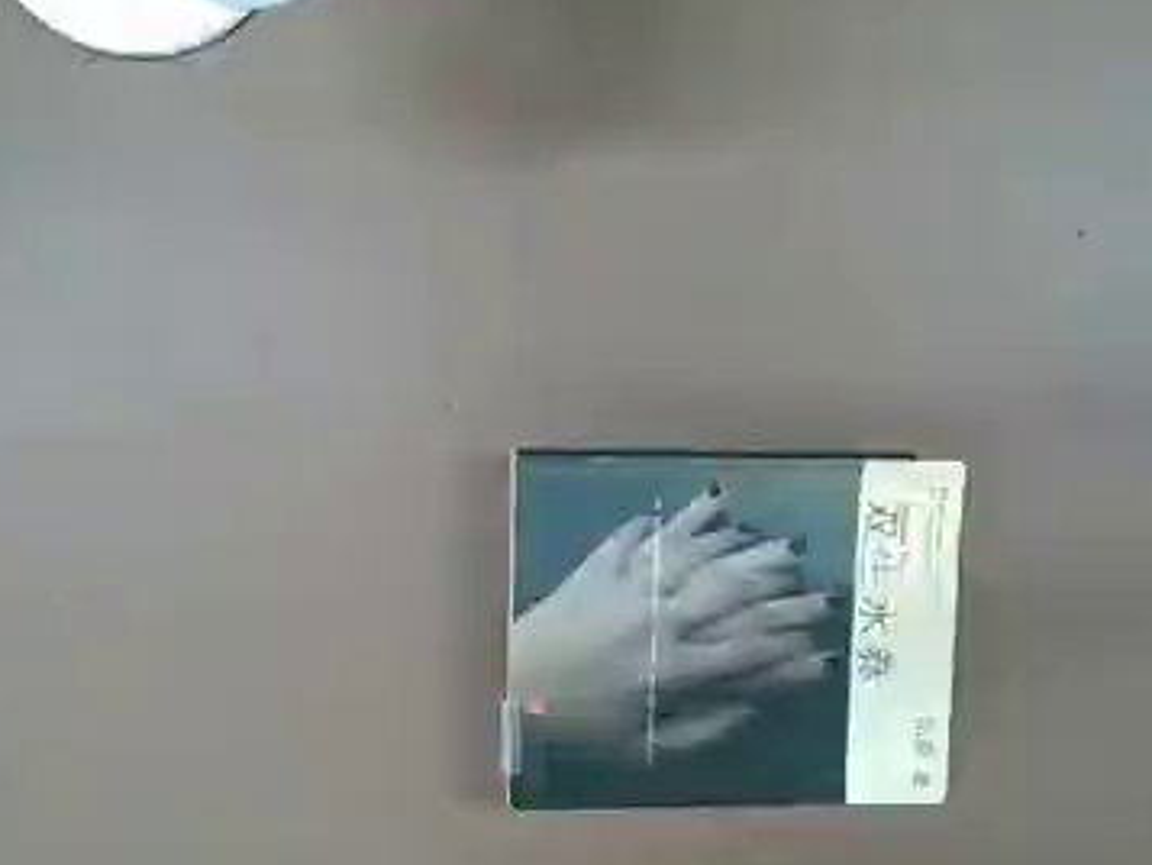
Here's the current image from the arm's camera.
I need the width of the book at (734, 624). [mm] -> Approximately 209 millimeters
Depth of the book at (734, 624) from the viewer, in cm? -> Approximately 58.0 centimeters
